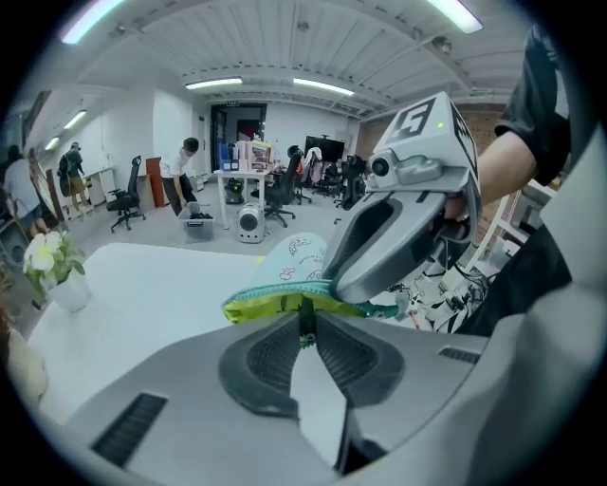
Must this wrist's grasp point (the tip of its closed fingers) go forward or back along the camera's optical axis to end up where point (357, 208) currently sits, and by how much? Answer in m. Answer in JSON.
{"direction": "forward", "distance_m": 0.034}

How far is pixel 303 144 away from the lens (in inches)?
152.26

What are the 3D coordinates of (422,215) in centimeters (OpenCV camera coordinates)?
(7.6, -1.7, 7.6)

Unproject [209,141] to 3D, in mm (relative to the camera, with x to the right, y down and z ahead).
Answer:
(-2873, -3035, 3350)

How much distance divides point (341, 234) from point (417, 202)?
67 millimetres

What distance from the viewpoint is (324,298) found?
0.09 m

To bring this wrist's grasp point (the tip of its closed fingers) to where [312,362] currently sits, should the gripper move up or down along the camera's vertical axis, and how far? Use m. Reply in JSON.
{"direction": "down", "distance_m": 0.092}

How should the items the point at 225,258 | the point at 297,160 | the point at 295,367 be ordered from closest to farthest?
the point at 295,367
the point at 225,258
the point at 297,160

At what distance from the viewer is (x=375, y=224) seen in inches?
5.21

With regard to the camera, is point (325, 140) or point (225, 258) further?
point (325, 140)

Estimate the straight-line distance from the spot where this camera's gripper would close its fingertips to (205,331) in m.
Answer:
0.16

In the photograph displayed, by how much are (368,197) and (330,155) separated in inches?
189.07

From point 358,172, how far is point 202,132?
4284 millimetres

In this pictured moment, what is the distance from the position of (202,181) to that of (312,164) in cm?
292.5

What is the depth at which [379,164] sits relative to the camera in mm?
117

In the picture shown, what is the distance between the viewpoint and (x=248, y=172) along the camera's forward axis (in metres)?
1.40

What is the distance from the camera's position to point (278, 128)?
350.8 cm

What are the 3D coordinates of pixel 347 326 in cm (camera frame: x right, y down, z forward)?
(2.7, 5.2, 7.9)

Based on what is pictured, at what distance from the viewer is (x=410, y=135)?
0.288 ft

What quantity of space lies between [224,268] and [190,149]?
178.3 cm

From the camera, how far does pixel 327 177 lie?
3762 mm

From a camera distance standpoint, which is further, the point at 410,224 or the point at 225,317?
the point at 225,317

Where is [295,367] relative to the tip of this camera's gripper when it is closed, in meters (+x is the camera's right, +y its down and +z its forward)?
(-0.018, 0.094, 0.025)

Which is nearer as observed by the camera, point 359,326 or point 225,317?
point 359,326

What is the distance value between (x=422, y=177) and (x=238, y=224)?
1.56m

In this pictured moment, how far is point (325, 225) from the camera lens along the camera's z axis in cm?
233.0

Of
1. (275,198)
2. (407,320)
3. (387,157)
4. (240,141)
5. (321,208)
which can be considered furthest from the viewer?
(321,208)
